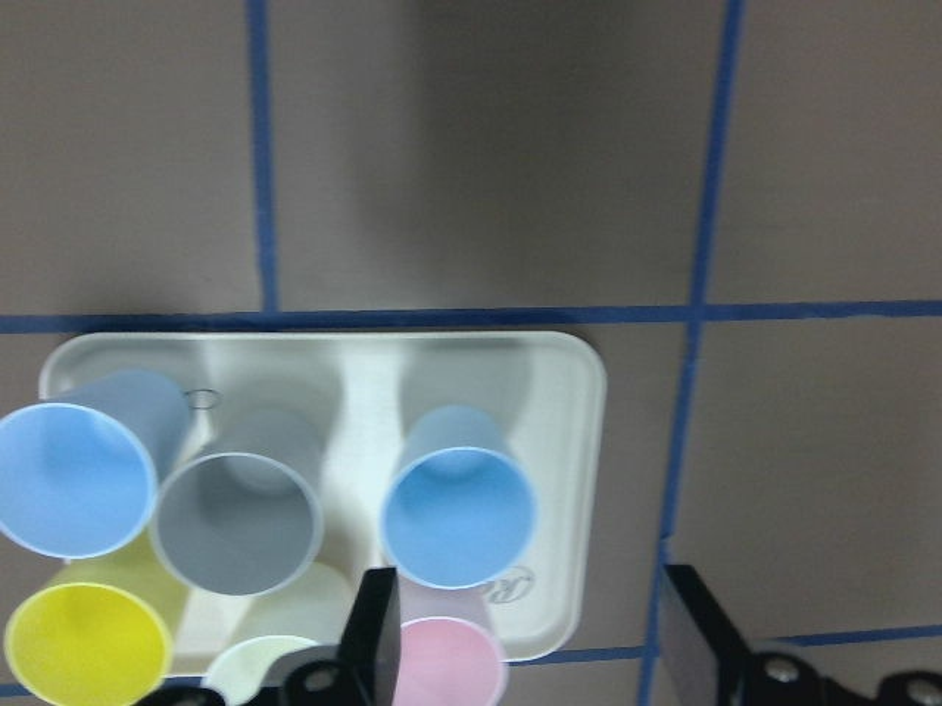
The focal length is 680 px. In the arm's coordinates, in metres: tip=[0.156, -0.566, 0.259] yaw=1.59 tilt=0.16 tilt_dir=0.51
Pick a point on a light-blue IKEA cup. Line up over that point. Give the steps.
Light-blue IKEA cup: pixel (86, 455)
Spot straight below the gripper: (464, 342)
Gap right in the picture ≈ -0.207 m
Gap up in the picture ≈ -0.043 m
Picture right, in the arm's axes = (cos(yaw), sin(yaw)) = (cos(1.59), sin(1.59)) = (-0.019, 1.000)
Picture up, in the arm's axes = (-sin(yaw), cos(yaw)) = (-1.000, -0.019)
Move = gap right × picture right + gap up × picture up = -0.207 × (-0.019, 1.000) + (-0.043) × (-1.000, -0.019) = (0.047, -0.206) m
Target = tip + move = (0.156, -0.566) + (0.047, -0.206) = (0.203, -0.772) m
Length of the move = √(0.047² + (-0.206)²) = 0.211 m
Lined up already (within 0.02 m)? 0.211 ≥ 0.02, so no
